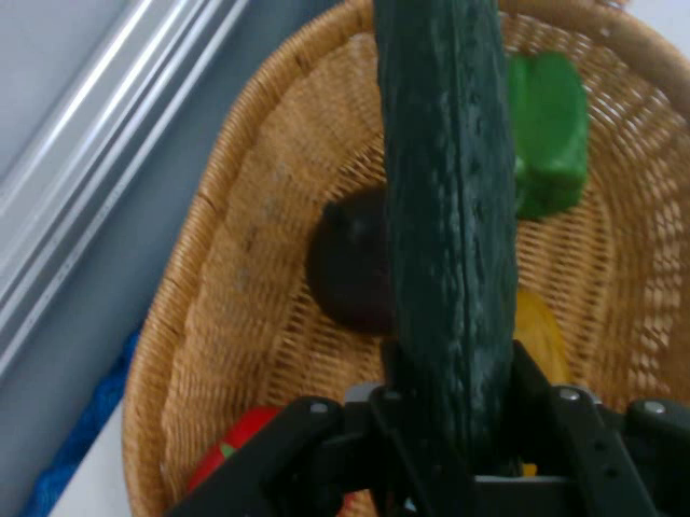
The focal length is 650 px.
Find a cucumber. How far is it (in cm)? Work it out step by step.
Position in the image: (451, 214)
Edges: (387, 230), (514, 223)
Apparent size = √((514 − 387)² + (230 − 223)²) = 127 px
Real size ≈ 2.8 cm
Depth = focal length × real size ÷ apparent size = 650 × 2.8 ÷ 127 = 14.3 cm
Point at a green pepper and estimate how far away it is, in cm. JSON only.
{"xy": [553, 128], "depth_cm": 32.7}
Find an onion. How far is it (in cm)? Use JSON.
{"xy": [350, 274], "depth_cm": 31.7}
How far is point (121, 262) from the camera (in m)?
0.64
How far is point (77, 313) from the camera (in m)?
0.61
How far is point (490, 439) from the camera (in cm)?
14.4
